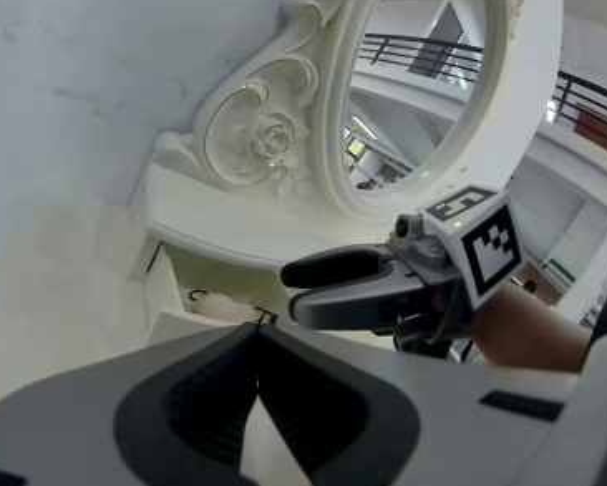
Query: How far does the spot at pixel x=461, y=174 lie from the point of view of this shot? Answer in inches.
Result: 25.2 in
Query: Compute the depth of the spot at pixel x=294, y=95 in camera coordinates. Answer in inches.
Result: 11.2 in
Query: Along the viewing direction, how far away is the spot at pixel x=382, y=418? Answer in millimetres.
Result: 55 mm
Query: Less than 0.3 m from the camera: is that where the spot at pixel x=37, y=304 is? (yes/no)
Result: Yes
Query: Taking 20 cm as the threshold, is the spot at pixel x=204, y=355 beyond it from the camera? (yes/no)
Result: No
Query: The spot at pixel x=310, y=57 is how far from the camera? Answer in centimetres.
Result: 26.0 cm
